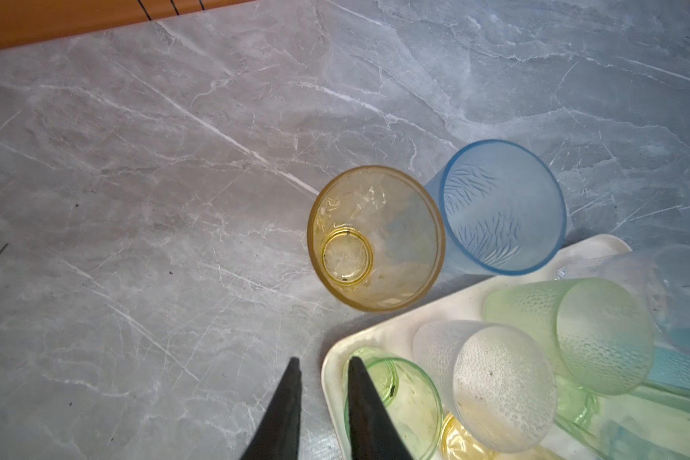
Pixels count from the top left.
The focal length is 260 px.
Operator: What distance along the pointing axis separates the jaws from the tray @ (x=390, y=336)? [meters]
Robot: 0.134m.
Operator: The tray — left of the gripper or not? Write 1 for yes and 0 for no.
Robot: 0
